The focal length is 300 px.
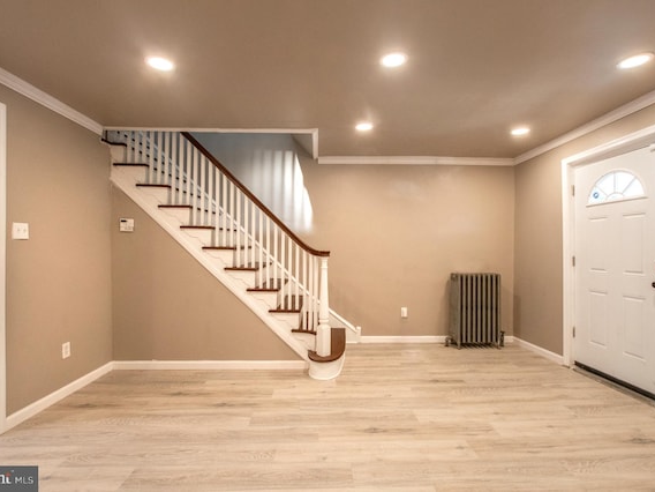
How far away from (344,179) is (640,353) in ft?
10.9

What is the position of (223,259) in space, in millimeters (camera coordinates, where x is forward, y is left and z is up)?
(3112, 1074, -139)

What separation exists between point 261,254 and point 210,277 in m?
0.57

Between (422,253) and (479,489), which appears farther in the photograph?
(422,253)

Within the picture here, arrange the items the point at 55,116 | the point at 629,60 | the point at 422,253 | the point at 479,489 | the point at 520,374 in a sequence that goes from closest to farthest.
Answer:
1. the point at 479,489
2. the point at 629,60
3. the point at 55,116
4. the point at 520,374
5. the point at 422,253

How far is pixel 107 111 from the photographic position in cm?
263

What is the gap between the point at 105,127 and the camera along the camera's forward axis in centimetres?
299

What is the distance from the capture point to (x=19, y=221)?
216cm

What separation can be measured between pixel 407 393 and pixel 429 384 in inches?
12.1

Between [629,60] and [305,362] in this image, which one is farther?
[305,362]

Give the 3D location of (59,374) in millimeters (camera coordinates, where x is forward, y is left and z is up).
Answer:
(2467, 2190, -1053)

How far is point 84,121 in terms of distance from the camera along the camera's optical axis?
8.98 feet

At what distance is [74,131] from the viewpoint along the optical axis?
2645mm

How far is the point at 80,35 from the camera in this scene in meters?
1.66

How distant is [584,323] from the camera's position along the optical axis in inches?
120

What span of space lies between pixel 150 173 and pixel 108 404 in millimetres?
2145

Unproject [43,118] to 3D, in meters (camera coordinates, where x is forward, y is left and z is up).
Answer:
(2.34, 2.20, 0.98)

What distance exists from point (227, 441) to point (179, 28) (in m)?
2.43

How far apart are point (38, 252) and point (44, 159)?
718 mm

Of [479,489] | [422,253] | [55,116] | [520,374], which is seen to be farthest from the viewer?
[422,253]

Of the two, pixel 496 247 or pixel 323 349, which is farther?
pixel 496 247

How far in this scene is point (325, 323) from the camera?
2.91 meters

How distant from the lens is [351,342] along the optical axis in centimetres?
392
